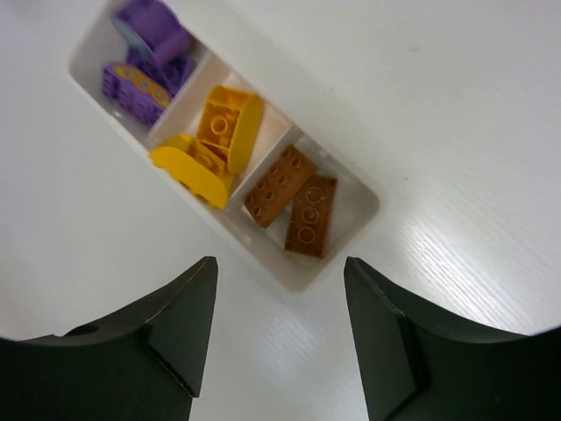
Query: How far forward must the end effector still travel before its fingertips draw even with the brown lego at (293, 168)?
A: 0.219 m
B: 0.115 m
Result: B
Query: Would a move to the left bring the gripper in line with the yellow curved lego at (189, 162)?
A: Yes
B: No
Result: A
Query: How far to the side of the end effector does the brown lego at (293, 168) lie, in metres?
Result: right by 0.009 m
